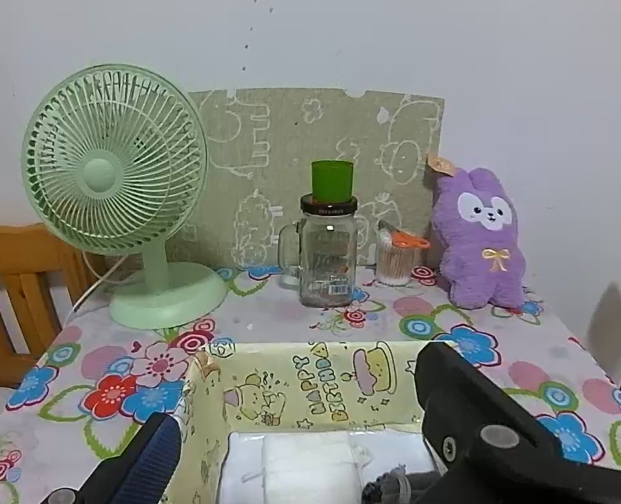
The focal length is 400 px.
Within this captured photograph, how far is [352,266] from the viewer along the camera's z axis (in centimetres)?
51.1

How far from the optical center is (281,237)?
63.3 cm

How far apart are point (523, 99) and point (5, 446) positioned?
0.841 metres

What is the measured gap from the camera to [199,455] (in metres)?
0.218

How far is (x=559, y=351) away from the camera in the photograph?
0.422 meters

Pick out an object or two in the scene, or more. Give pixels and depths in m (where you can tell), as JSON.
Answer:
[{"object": "purple plush rabbit", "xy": [483, 239], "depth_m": 0.520}, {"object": "yellow fabric storage box", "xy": [314, 393], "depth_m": 0.285}, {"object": "green desk fan", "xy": [121, 199], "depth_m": 0.369}, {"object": "glass jar", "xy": [327, 258]}, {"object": "toothpick holder", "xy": [396, 260], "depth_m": 0.570}, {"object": "folded white cloth", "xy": [294, 477], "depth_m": 0.240}]

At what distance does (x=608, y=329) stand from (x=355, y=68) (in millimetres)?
805

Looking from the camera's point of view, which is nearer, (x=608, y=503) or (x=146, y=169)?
(x=608, y=503)

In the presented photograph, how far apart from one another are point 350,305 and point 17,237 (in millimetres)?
585

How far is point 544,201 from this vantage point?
0.630 m

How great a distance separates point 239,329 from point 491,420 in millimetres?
430

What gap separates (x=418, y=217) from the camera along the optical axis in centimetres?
63.5

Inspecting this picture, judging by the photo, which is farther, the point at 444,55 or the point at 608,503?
the point at 444,55

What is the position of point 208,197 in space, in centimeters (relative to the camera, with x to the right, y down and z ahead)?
(-16.0, -8.9, 61.0)

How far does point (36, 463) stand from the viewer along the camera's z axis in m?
0.259

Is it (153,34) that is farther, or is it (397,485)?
(153,34)

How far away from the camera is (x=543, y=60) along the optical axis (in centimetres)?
53.6

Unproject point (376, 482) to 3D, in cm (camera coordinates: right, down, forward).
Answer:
(4.4, 15.4, 23.3)
